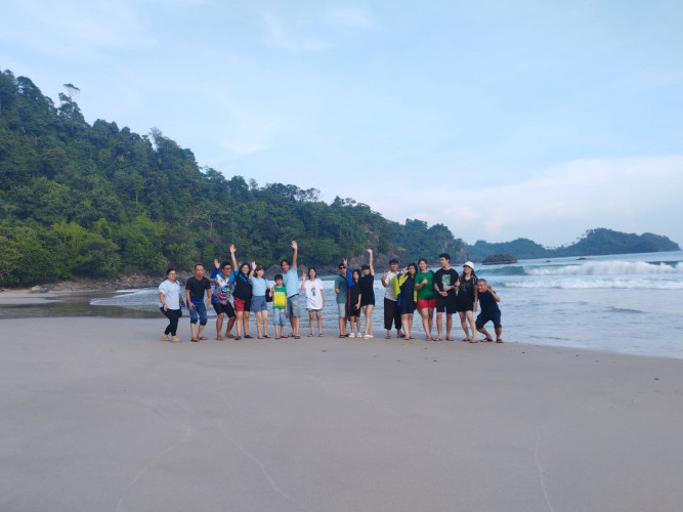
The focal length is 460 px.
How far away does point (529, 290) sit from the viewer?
22.8m

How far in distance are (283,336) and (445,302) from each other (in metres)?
3.68

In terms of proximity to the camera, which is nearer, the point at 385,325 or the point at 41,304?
the point at 385,325

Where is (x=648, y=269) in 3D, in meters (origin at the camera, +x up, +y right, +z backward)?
(-1.11, 24.61, -36.68)

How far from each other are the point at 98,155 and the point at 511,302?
75.9 m

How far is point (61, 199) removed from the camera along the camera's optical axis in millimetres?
54187

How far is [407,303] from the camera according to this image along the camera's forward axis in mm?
9728

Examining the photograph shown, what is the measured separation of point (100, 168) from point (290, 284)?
73.8 meters

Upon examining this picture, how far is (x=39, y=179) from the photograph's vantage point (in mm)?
56121

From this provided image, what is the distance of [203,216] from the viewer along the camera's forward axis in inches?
3097

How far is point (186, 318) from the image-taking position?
48.2ft

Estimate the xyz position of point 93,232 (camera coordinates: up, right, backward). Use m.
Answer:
(2.68, -28.86, -53.28)

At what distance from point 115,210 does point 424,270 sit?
59.9m

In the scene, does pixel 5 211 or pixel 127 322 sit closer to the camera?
pixel 127 322

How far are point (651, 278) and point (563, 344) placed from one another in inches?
982

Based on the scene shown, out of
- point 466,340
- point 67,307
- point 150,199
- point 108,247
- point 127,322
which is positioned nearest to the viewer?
point 466,340

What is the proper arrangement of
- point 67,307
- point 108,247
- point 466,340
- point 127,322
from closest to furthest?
point 466,340, point 127,322, point 67,307, point 108,247

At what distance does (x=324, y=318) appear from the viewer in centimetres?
1451

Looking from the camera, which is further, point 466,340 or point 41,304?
point 41,304

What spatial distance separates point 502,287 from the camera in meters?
25.8

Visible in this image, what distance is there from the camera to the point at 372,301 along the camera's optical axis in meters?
10.0

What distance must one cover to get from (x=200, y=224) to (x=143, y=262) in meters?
21.4

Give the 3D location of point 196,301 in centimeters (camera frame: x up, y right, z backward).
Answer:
(-96, -304, -958)
